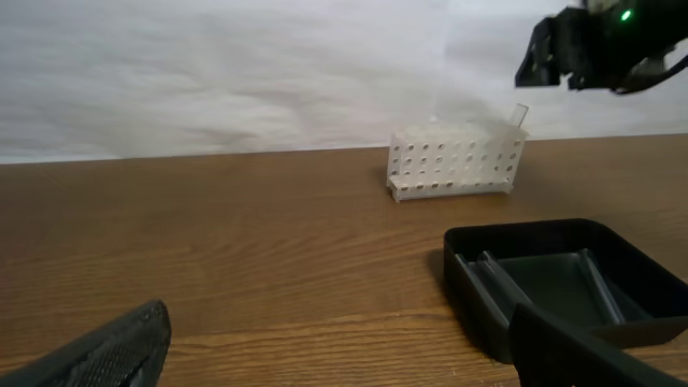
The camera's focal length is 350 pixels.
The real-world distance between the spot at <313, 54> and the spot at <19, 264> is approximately 45 cm.
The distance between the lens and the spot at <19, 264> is 36 cm.
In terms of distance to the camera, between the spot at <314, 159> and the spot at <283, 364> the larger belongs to the spot at <314, 159>.
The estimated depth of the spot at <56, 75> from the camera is 50 cm.
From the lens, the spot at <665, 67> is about 31 cm away.
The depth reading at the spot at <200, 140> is 58 cm.
